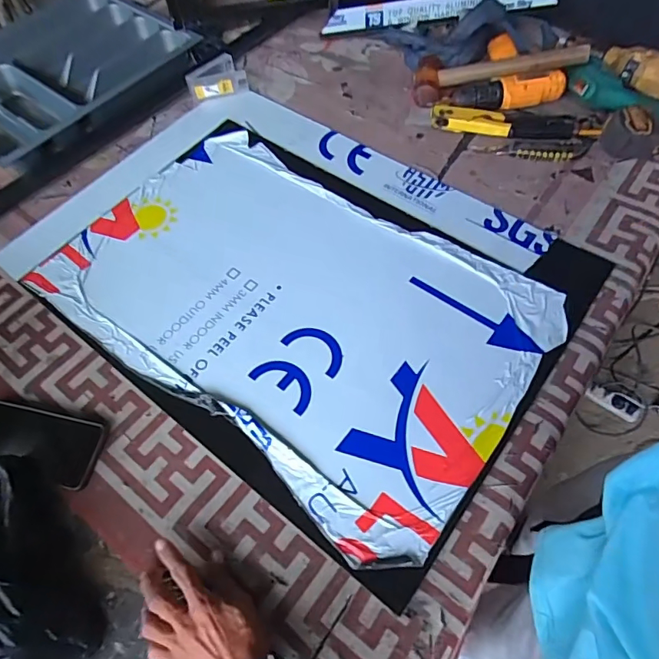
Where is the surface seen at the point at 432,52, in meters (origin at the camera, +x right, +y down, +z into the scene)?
(0.187, -0.505, 0.857)

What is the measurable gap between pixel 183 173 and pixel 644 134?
740 millimetres

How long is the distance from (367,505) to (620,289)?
0.45 metres

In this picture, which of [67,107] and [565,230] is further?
[67,107]

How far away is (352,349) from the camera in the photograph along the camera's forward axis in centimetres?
62.1

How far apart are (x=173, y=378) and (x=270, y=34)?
807 mm

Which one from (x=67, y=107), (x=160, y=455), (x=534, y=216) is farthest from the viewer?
(x=67, y=107)

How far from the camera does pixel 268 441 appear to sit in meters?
0.56

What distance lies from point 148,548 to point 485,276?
1.780ft

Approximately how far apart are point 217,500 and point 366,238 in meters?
0.41

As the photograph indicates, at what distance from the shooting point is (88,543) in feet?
1.72

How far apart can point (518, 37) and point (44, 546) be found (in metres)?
1.11

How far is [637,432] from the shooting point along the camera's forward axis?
1265 mm

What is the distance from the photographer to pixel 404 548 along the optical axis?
49.8 cm

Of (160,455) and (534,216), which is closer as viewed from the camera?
(160,455)

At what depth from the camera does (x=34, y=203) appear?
0.79 metres

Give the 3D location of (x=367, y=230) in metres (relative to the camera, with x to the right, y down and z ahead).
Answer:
(0.058, -0.150, 0.711)

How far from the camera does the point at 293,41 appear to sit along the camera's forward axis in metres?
0.98

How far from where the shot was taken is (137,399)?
604mm

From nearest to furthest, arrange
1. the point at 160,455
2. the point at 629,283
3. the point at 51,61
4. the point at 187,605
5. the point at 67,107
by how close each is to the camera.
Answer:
1. the point at 187,605
2. the point at 160,455
3. the point at 629,283
4. the point at 67,107
5. the point at 51,61

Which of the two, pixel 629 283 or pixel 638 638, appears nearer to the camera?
pixel 638 638

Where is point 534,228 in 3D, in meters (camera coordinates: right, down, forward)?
(0.308, -0.151, 0.703)

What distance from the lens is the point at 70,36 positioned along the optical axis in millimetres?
1018
